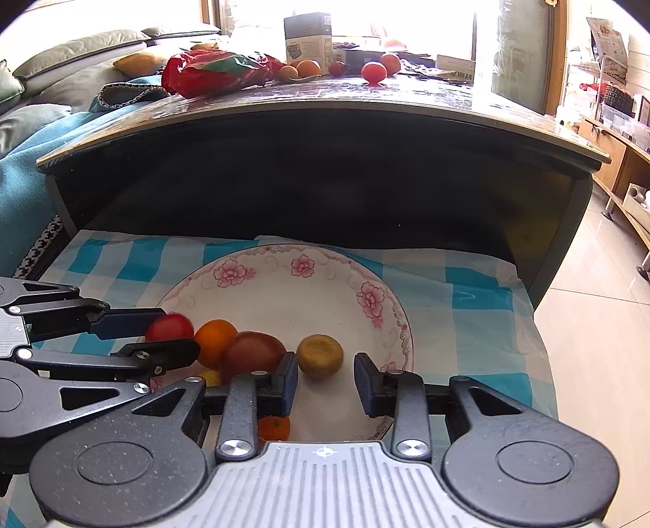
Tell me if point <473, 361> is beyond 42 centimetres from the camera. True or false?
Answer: false
